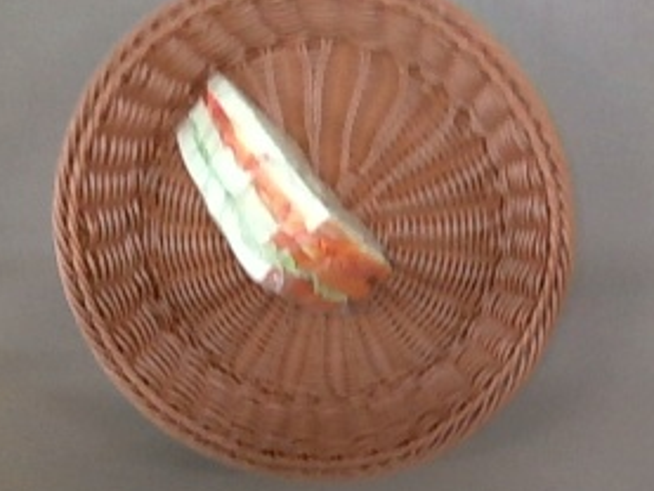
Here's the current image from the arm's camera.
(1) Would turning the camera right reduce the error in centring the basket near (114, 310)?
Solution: no
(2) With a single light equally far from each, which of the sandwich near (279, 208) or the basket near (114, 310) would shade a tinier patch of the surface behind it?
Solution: the sandwich
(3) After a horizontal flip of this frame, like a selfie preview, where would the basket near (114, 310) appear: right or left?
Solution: right
